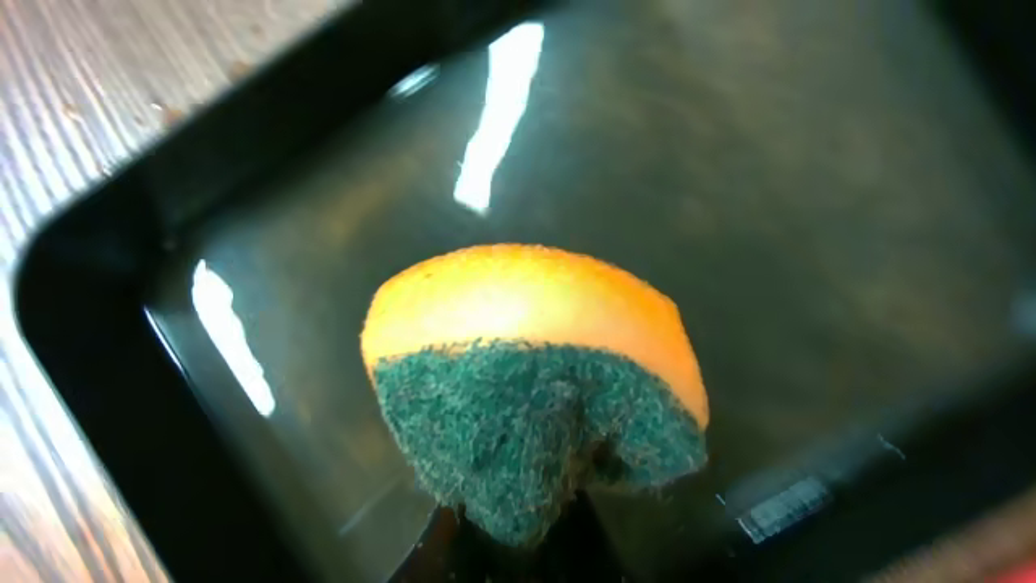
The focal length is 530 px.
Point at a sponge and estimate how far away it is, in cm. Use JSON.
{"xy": [530, 361], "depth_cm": 7.2}
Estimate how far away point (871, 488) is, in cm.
15.0
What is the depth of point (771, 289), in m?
0.157
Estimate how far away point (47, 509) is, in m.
0.182
